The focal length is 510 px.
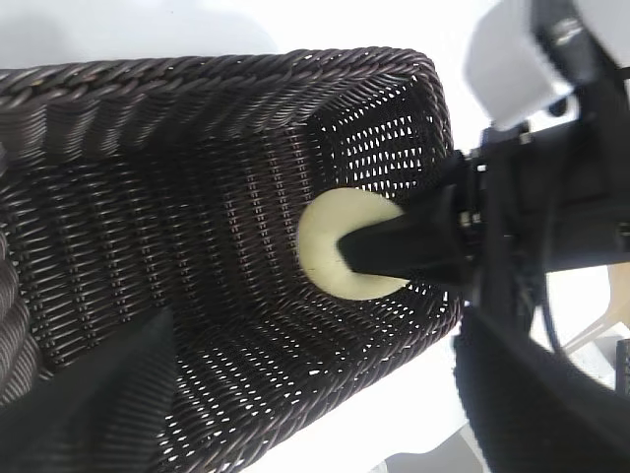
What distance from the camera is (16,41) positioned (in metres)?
0.285

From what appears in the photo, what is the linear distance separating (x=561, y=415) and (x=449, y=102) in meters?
0.462

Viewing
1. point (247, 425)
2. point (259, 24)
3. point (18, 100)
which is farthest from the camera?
point (259, 24)

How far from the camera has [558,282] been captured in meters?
0.641

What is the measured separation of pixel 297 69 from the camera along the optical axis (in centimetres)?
25.7

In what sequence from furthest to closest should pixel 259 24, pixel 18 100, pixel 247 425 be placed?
pixel 259 24 > pixel 247 425 > pixel 18 100

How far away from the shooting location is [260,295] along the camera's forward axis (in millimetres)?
365

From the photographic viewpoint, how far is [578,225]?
0.657 feet

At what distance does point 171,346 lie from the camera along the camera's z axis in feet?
0.381

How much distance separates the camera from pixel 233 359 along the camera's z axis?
0.308 metres

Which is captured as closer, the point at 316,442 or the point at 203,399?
the point at 203,399

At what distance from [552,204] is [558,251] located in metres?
0.021

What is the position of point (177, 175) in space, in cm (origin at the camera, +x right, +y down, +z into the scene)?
(-9.3, -3.0, 32.8)

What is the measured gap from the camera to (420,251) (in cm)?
22.7

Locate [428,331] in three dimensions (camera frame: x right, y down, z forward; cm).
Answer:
(6.9, 6.9, 32.6)

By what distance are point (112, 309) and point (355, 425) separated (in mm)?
236

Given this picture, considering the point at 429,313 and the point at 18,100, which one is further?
the point at 429,313

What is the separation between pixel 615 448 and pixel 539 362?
0.089 ft

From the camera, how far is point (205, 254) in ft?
1.108

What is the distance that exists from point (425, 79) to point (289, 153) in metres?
0.114

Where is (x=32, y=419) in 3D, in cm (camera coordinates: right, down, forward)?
(-4.0, 2.8, 7.2)

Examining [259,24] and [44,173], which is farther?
[259,24]
